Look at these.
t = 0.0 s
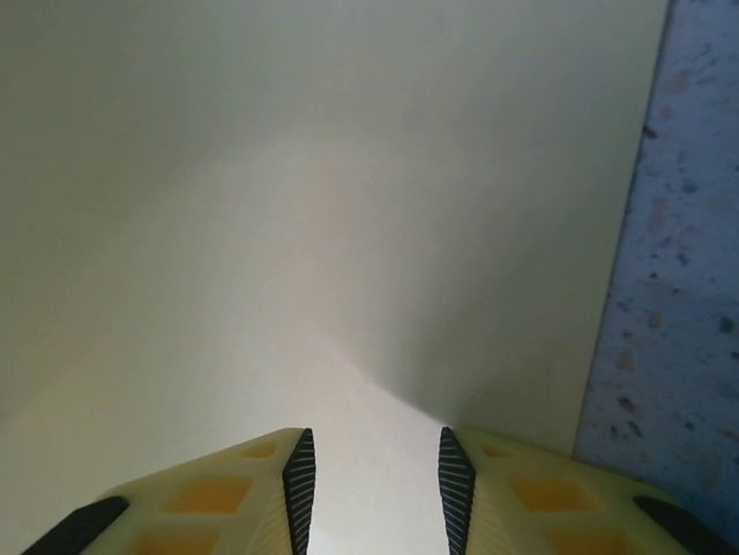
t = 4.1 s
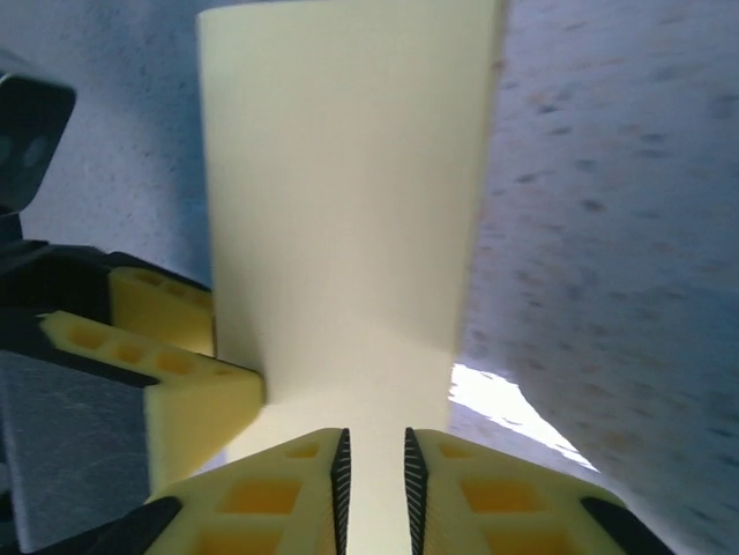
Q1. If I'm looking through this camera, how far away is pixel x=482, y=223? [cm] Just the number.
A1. 10

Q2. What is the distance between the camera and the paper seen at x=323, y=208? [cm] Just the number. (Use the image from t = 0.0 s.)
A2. 11

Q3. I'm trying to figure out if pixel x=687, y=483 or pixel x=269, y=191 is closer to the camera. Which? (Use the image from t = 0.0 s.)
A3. pixel x=687, y=483

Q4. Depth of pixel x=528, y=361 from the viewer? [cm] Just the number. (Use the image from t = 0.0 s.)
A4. 8

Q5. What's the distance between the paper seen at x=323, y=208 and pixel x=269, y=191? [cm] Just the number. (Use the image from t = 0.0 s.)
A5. 2

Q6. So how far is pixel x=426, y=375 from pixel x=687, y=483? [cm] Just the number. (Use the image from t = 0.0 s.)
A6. 5

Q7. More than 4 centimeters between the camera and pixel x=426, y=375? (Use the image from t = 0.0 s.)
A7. yes

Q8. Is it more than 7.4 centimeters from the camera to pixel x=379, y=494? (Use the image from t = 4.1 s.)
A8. yes

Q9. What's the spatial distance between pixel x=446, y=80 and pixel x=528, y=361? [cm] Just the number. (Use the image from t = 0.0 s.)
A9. 5

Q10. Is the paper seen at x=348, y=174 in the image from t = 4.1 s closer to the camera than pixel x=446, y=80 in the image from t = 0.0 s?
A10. no

